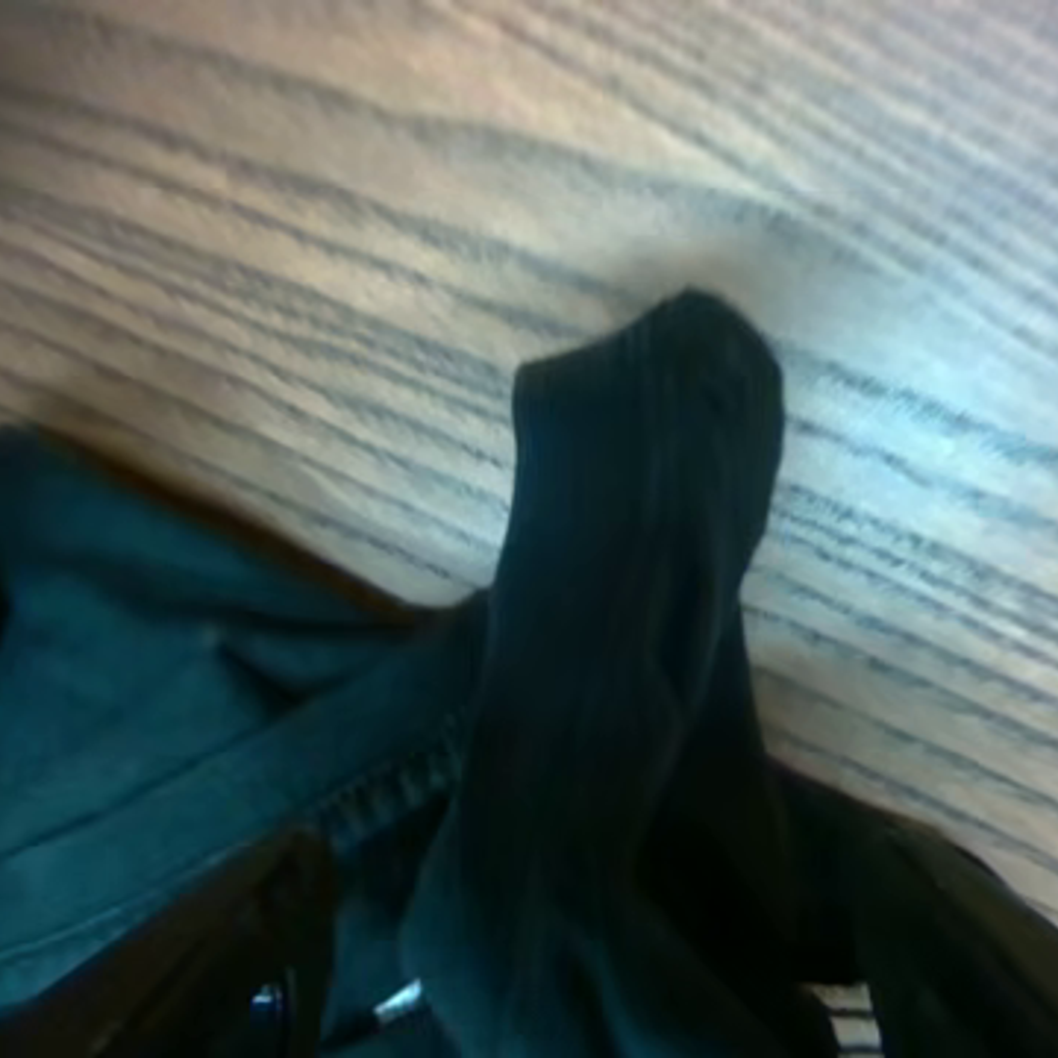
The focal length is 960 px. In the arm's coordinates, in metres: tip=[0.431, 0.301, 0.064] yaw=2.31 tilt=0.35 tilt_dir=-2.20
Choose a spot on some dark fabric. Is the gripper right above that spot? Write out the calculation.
Dark fabric: at (612, 883)
Going straight down, the gripper lands at: (618, 729)
Offset right in the picture ≈ 0.000 m
Offset up in the picture ≈ -0.022 m
Picture right, in the arm's axes = (cos(yaw), sin(yaw)) = (cos(2.31), sin(2.31)) = (-0.674, 0.739)
Picture up, in the arm's axes = (-sin(yaw), cos(yaw)) = (-0.739, -0.674)
Move = offset right × picture right + offset up × picture up = 0.000 × (-0.674, 0.739) + (-0.022) × (-0.739, -0.674) = (0.016, 0.015) m
Target = tip + move = (0.431, 0.301) + (0.016, 0.015) = (0.447, 0.316) m
Length of the move = √(0.016² + 0.015²) = 0.022 m
Lined up (within 0.02 m)? 0.022 ≥ 0.02, so no
